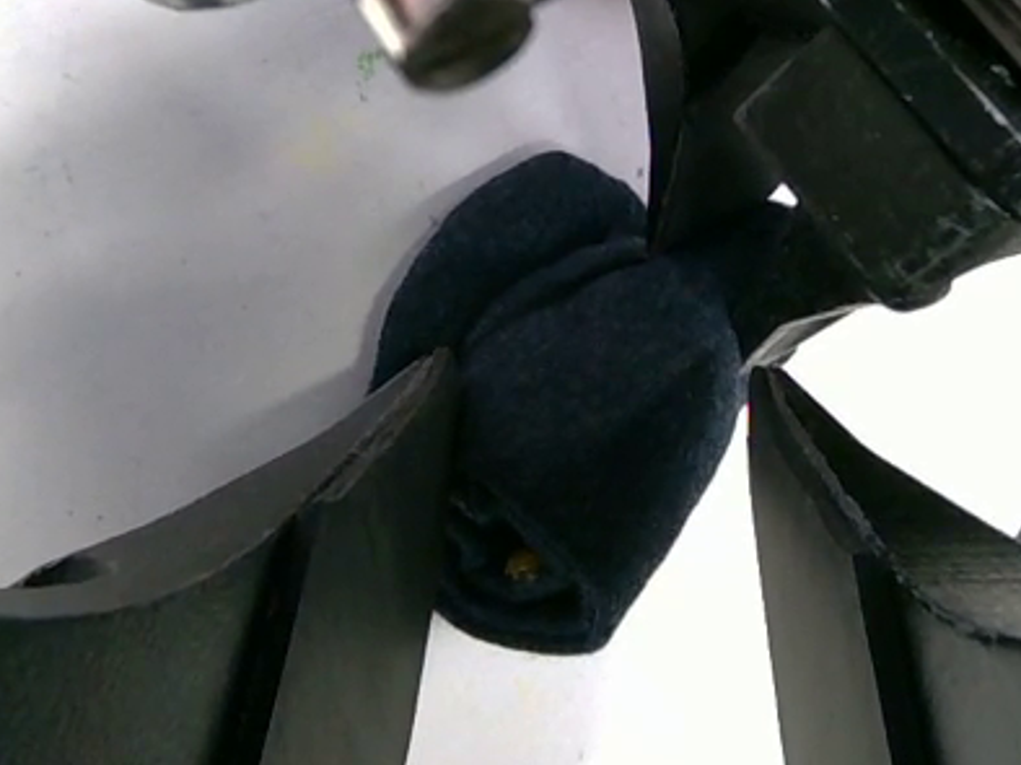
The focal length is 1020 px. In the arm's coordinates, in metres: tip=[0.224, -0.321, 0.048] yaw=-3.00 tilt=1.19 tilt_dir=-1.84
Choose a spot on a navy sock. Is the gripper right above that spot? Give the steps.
Navy sock: at (566, 483)
Going straight down, the gripper lands at: (547, 363)
Error right in the picture ≈ -0.002 m
Error up in the picture ≈ -0.017 m
Picture right, in the arm's axes = (cos(yaw), sin(yaw)) = (cos(-3.00), sin(-3.00)) = (-0.990, -0.141)
Picture up, in the arm's axes = (-sin(yaw), cos(yaw)) = (0.141, -0.990)
Move = error right × picture right + error up × picture up = -0.002 × (-0.990, -0.141) + (-0.017) × (0.141, -0.990) = (0.000, 0.017) m
Goal = tip + move = (0.224, -0.321) + (0.000, 0.017) = (0.224, -0.304) m
Length of the move = √(0.000² + 0.017²) = 0.017 m
Lined up (within 0.02 m)? 0.017 < 0.02, so yes
